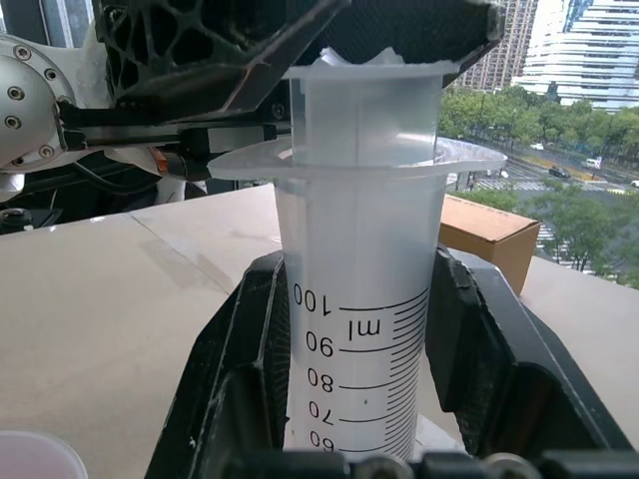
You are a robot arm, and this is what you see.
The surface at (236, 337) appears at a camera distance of 0.065 m.
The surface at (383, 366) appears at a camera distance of 0.083 m.
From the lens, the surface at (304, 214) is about 0.075 m away.
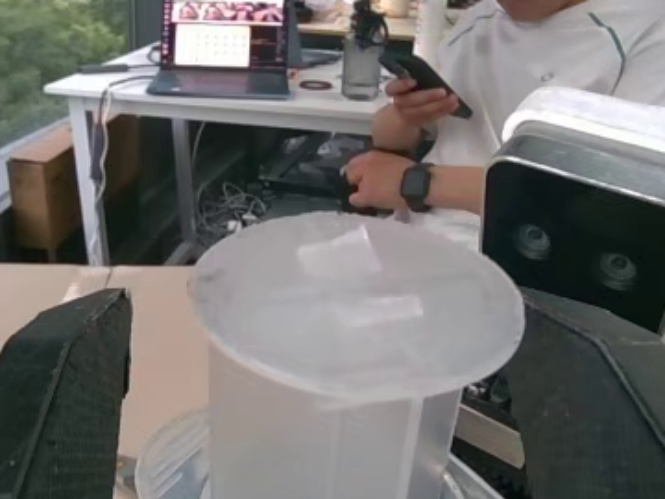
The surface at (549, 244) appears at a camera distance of 0.152 m.
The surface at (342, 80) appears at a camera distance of 1.444 m.
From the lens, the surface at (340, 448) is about 0.088 m away.
